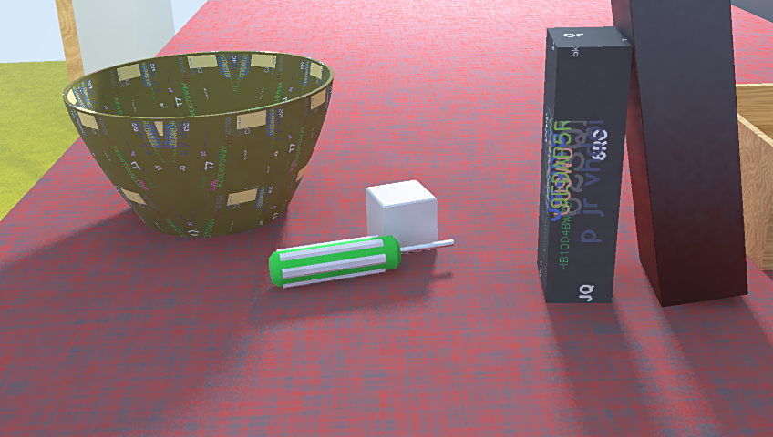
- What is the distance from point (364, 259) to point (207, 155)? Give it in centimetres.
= 10.9
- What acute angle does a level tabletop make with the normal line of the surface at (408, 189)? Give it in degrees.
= 90
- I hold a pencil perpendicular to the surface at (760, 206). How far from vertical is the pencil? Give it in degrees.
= 90
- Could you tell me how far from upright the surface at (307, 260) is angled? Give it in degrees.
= 37
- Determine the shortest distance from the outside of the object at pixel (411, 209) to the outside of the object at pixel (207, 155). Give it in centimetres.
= 4.8
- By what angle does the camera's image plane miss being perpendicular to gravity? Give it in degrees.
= 67
